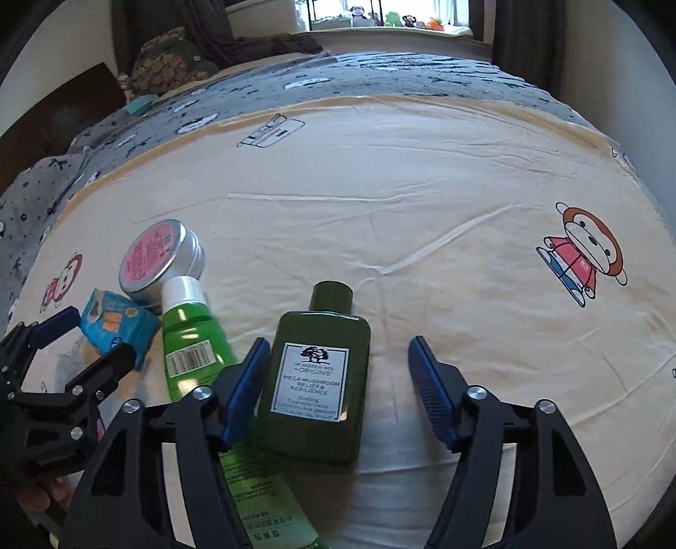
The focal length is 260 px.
Can you tell how far the point at x=215, y=236 is from the camera?

0.181 m.

distance from the point at x=452, y=287 to the point at x=361, y=287?

0.052 m.

Could you estimate how far the point at x=452, y=287 is from the camera?

0.135 m.

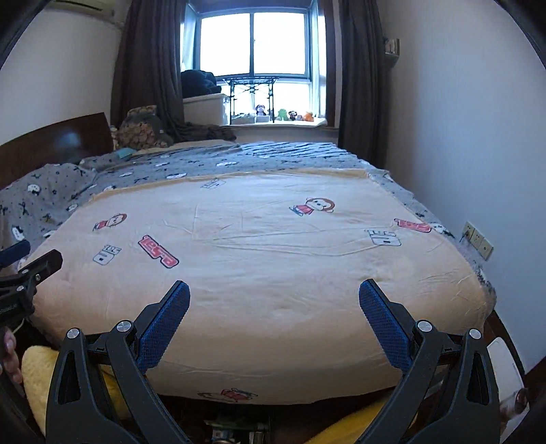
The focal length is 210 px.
Can you tell how far the point at x=297, y=205 is from the camera?

0.536 m.

distance from the point at x=297, y=205 to the point at x=292, y=387?

0.414 m.

Could you estimate how far the point at x=292, y=387 is from the camera?

0.237 m.

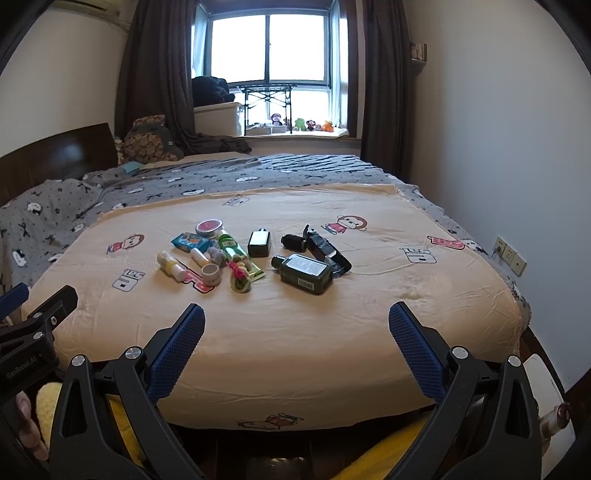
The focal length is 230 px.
Can you tell how far the point at x=449, y=291 is from the camera?

0.326 m.

distance from the point at x=150, y=165 to the point at x=449, y=291?

1.803 m.

Could you estimate how far the point at x=299, y=223 is from the camera?

0.563 m.

